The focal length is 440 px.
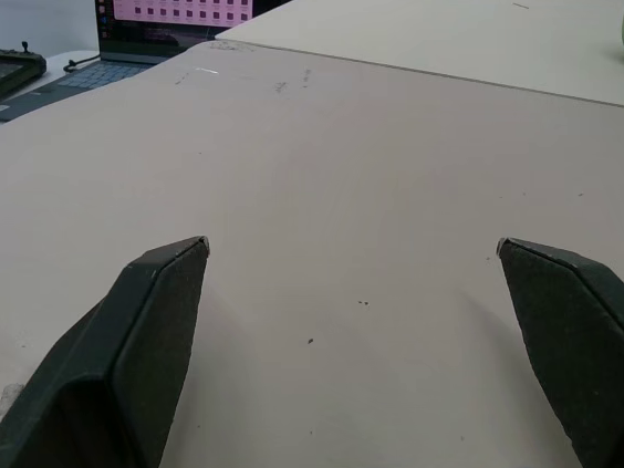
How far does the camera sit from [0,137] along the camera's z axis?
0.606 feet

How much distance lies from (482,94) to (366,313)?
0.18 meters

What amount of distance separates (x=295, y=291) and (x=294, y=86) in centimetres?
16.1

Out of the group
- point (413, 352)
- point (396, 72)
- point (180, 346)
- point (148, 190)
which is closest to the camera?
point (180, 346)

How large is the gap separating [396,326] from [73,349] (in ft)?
0.25

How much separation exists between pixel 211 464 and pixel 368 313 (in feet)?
0.17

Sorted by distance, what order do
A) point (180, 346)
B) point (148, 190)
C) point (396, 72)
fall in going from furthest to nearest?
point (396, 72), point (148, 190), point (180, 346)

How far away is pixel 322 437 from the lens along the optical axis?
9.1cm

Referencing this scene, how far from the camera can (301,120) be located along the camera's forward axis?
0.21 m

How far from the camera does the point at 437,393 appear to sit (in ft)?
0.32

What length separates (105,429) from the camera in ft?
0.20

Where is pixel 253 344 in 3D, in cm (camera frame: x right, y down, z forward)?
(-1.4, 2.7, 10.8)

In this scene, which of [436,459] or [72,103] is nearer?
[436,459]

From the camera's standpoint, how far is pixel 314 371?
10.3cm

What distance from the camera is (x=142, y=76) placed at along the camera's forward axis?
0.25 meters

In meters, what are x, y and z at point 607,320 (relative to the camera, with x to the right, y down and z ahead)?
(0.045, 0.013, 0.065)

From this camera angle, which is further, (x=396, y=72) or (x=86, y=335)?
(x=396, y=72)

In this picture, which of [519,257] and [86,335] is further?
[519,257]

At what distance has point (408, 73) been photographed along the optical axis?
0.891 feet

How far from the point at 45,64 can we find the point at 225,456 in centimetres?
72.4

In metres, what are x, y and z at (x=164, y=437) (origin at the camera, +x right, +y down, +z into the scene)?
(-0.026, 0.036, 0.078)

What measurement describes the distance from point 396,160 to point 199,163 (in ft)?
0.27

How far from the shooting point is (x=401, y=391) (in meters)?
0.10
